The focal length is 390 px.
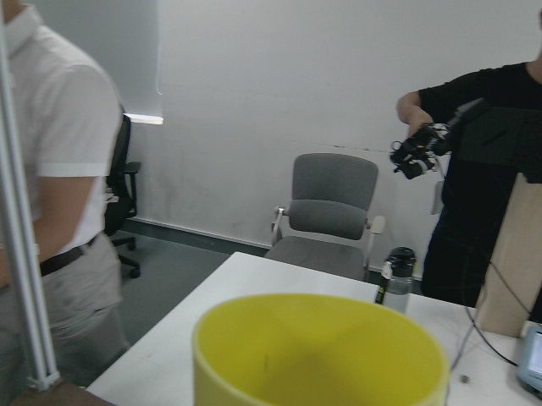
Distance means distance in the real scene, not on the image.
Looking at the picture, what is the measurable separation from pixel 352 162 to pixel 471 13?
0.89m

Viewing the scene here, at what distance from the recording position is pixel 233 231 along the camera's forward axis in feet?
9.02

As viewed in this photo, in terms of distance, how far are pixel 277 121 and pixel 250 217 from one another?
683 millimetres

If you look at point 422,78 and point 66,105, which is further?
point 422,78

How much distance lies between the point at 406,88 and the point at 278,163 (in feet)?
2.78

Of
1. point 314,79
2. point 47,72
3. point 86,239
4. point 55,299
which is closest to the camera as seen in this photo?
point 47,72

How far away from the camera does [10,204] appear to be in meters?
0.54

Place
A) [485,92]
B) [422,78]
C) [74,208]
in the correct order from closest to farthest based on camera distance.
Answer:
[74,208] → [485,92] → [422,78]

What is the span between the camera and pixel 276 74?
89.41 inches

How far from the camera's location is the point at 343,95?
2190mm

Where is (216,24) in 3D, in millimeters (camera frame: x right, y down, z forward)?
(-320, -1057, 2292)

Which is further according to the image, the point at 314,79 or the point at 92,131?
the point at 314,79

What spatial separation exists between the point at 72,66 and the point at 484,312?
42.12 inches

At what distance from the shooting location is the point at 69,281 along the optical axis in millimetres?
836

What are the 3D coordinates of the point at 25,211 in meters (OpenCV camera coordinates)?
(-0.347, 0.008, 0.556)

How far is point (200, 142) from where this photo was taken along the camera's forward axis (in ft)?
8.51

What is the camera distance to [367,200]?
2082 millimetres

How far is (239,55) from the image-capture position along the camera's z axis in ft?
7.57

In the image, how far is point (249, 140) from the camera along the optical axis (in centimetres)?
246.9

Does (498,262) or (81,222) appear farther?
(498,262)

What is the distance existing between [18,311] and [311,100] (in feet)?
6.33

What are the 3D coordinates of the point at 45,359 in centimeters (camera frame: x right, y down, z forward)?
(-36.2, 24.8, 62.8)

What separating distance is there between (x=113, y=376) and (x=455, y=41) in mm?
2031
